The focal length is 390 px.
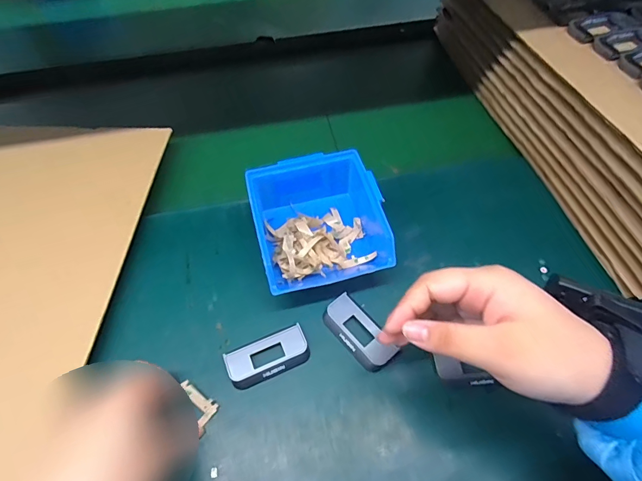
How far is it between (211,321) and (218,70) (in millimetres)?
591

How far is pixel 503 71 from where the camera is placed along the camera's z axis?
19.82 inches

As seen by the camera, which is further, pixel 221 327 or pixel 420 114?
pixel 420 114

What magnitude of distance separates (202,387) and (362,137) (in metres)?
0.372

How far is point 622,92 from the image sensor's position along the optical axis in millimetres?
399

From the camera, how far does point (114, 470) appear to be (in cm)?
28.0

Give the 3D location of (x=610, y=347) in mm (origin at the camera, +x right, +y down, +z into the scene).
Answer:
(170, 63, 229)

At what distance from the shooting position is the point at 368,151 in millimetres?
522

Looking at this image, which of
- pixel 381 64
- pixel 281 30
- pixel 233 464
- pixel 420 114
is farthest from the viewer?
pixel 281 30

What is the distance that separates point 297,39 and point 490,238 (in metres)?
0.550

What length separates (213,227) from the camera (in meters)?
0.442

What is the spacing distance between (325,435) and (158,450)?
13.3 centimetres

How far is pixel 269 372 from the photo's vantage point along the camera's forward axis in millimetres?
350

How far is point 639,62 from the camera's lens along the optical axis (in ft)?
1.386

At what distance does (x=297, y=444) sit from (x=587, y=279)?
0.329 metres

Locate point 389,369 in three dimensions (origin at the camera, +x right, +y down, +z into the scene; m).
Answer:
(0.061, 0.116, 0.349)

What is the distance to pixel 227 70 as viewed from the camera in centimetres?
78.7

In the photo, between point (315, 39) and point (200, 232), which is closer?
point (200, 232)

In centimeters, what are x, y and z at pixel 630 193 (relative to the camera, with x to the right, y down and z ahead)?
(29.0, -4.4, 36.5)

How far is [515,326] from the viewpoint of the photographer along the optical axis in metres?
0.224

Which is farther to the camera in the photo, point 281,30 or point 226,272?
point 281,30

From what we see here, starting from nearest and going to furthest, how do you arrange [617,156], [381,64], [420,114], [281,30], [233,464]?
[233,464] < [617,156] < [420,114] < [381,64] < [281,30]

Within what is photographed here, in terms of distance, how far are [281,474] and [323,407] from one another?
61 mm
